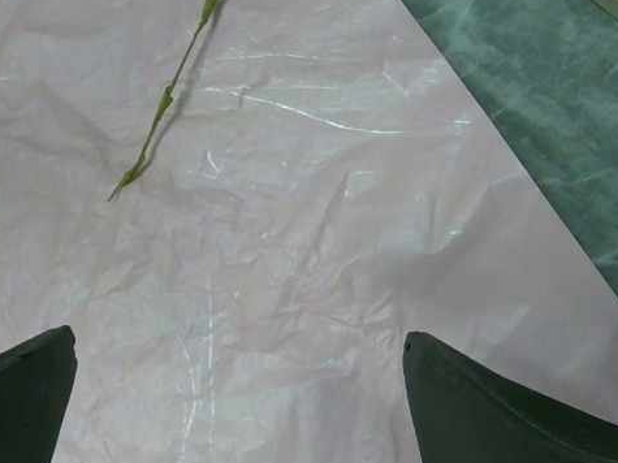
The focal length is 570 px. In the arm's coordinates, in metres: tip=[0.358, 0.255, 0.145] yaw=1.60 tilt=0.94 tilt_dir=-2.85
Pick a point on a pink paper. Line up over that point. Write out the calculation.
Pink paper: pixel (333, 223)
Spot straight below the gripper: (337, 317)
Gap right in the picture ≈ -0.002 m
Gap up in the picture ≈ 0.044 m
Picture right, in the arm's axes = (cos(yaw), sin(yaw)) = (cos(1.60), sin(1.60)) = (-0.029, 1.000)
Picture up, in the arm's axes = (-sin(yaw), cos(yaw)) = (-1.000, -0.029)
Move = gap right × picture right + gap up × picture up = -0.002 × (-0.029, 1.000) + 0.044 × (-1.000, -0.029) = (-0.044, -0.003) m
New position = tip + move = (0.358, 0.255) + (-0.044, -0.003) = (0.314, 0.252) m
Distance to move = √((-0.044)² + (-0.003)²) = 0.044 m
Lined up before the move (within 0.02 m)? 0.044 ≥ 0.02, so no
